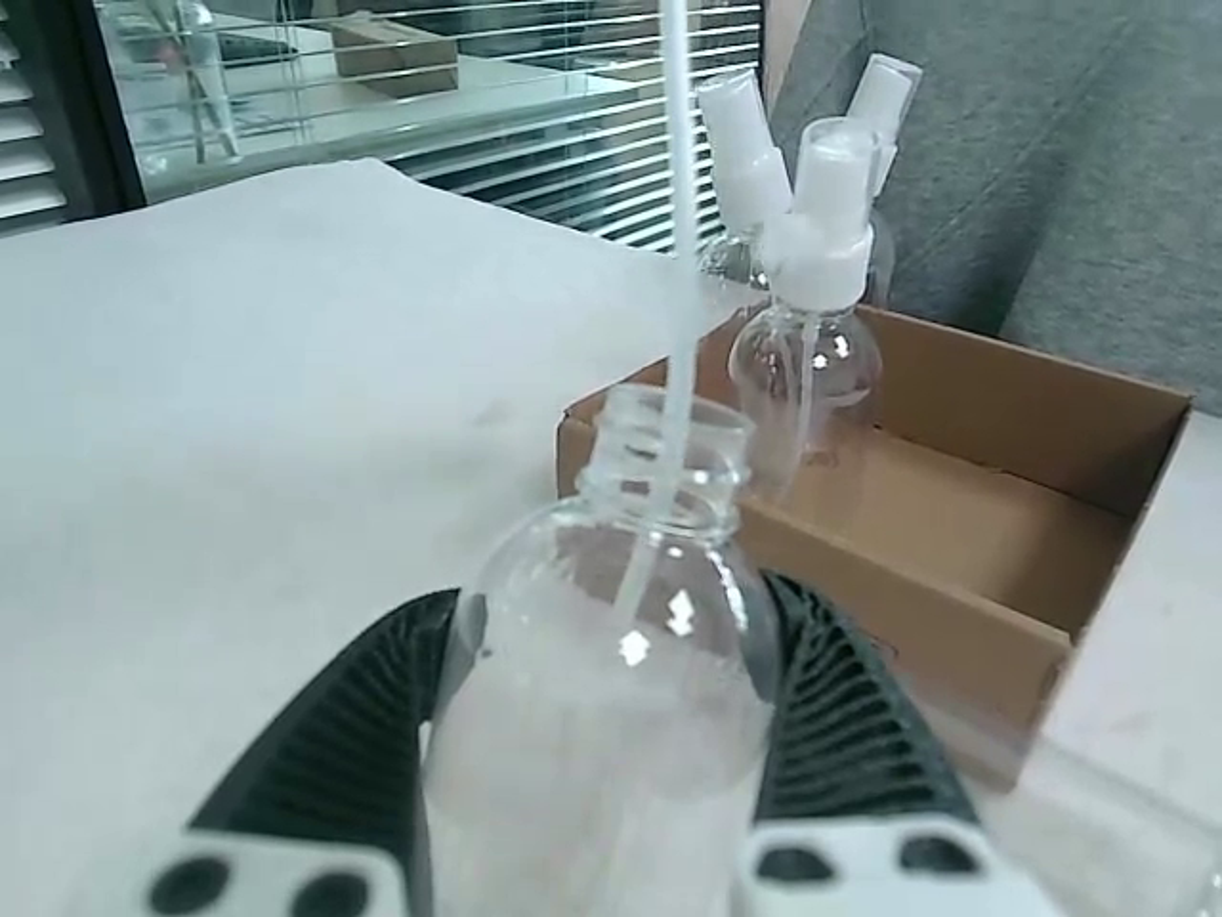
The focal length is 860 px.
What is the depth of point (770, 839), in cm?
8.0
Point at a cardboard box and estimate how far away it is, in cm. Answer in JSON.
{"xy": [1016, 459], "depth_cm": 33.5}
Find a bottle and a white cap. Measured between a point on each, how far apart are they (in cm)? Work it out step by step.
Bottle: pixel (600, 736), depth ≈ 11.5 cm
White cap: pixel (749, 167), depth ≈ 25.7 cm
Offset across the image ≈ 13.0 cm
Depth offset = 25.7 - 11.5 = 14.2 cm
Distance = √(offset across the image² + depth offset²) = √(13.0² + 14.2²) = 19.3 cm
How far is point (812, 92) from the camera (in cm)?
50.3
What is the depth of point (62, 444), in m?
0.343
